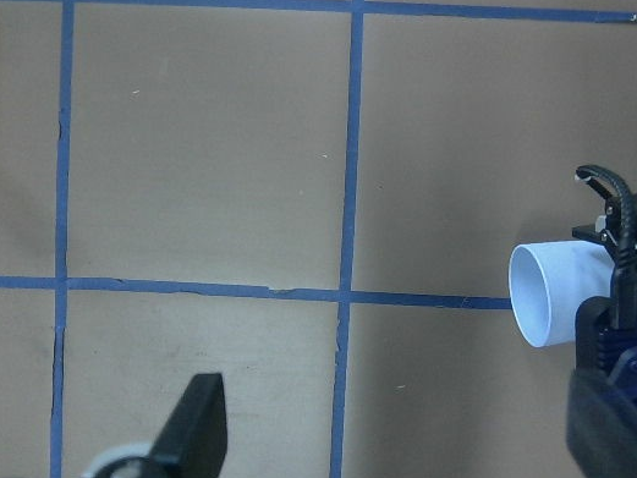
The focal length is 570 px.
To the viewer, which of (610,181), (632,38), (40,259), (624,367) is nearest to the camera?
(624,367)

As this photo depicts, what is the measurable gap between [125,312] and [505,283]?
1.038 feet

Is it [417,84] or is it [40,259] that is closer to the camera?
[417,84]

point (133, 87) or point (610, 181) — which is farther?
point (133, 87)

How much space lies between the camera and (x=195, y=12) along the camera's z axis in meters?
0.474

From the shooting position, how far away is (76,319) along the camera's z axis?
0.492m

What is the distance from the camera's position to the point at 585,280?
0.384 m

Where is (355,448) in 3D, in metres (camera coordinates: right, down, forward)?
(0.031, 0.175, 0.476)

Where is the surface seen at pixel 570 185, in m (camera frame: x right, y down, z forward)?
(0.204, -0.044, 0.453)

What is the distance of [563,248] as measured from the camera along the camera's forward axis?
15.90 inches

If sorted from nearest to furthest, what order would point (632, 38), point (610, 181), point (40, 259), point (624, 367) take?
point (624, 367) → point (610, 181) → point (632, 38) → point (40, 259)

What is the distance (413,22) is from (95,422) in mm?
424

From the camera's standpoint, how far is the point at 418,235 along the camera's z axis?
1.525ft

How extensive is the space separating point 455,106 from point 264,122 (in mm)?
156

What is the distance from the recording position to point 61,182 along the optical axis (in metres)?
0.489

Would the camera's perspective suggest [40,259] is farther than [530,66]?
Yes

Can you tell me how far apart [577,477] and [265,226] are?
33.3 centimetres

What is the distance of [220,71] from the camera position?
47.4 centimetres

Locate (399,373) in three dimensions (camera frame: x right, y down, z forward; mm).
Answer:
(67, 112, 470)

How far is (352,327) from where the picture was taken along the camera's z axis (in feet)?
1.549

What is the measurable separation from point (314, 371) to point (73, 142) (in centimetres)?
27.5

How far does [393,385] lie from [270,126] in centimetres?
23.6

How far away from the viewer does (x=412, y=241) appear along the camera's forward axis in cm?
46.5
